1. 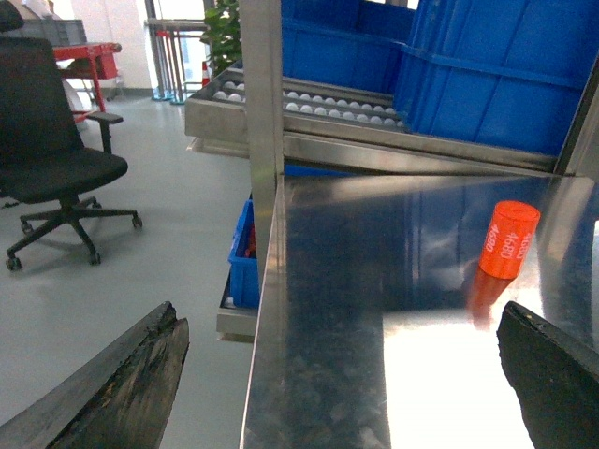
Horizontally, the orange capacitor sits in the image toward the right.
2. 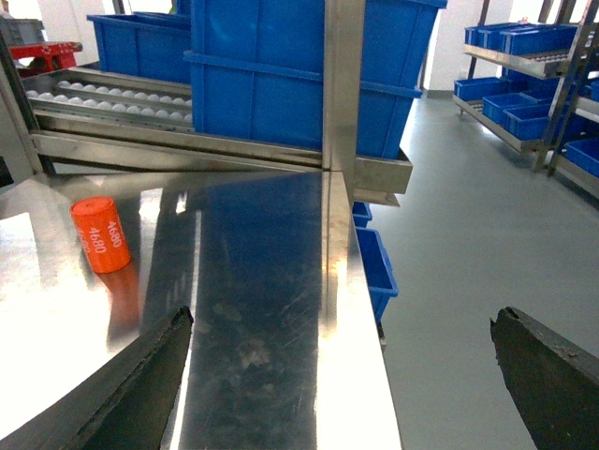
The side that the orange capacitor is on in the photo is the left.
